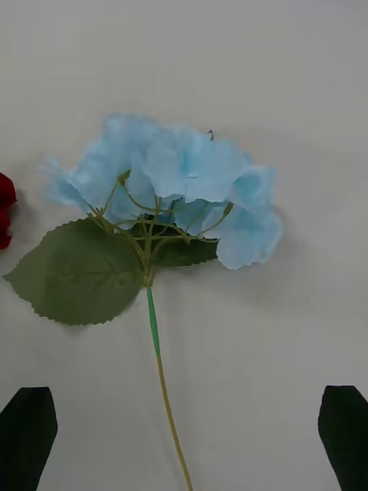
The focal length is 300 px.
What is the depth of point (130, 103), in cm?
28.7
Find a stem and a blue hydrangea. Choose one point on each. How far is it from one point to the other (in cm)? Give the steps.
Stem: at (152, 316), depth ≈ 22.5 cm
Blue hydrangea: at (198, 179), depth ≈ 16.2 cm
Gap across the image ≈ 9.3 cm
Depth gap = 22.5 - 16.2 = 6.3 cm
Distance = √(gap across the image² + depth gap²) = √(9.3² + 6.3²) = 11.2 cm
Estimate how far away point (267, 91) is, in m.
0.255
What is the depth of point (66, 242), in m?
0.243
